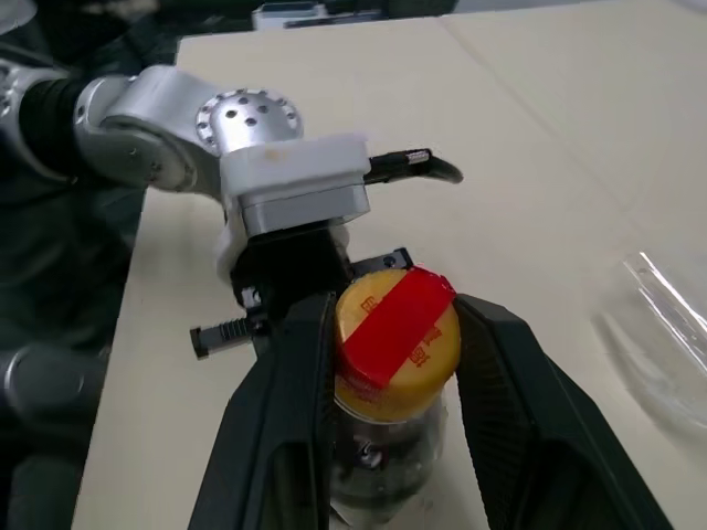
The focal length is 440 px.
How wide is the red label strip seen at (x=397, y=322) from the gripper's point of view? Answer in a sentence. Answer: A gripper closing on the red label strip seen at (x=397, y=322) needs an opening of about 1.1 centimetres.
